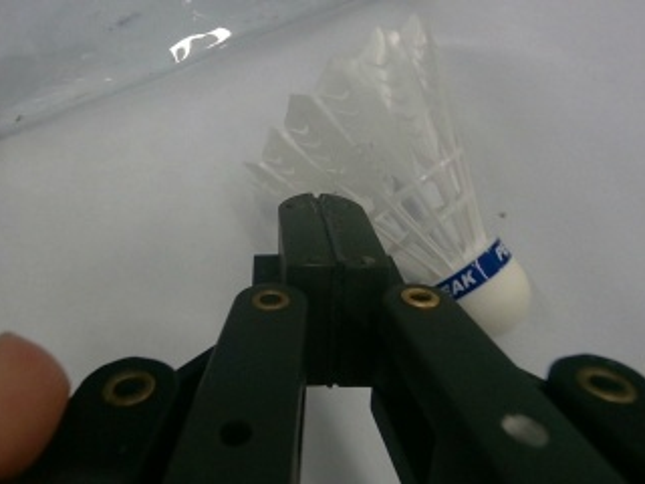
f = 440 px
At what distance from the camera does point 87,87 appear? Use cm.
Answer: 16.8
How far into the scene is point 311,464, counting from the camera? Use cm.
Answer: 11.6
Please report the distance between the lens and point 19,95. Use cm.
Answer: 16.5
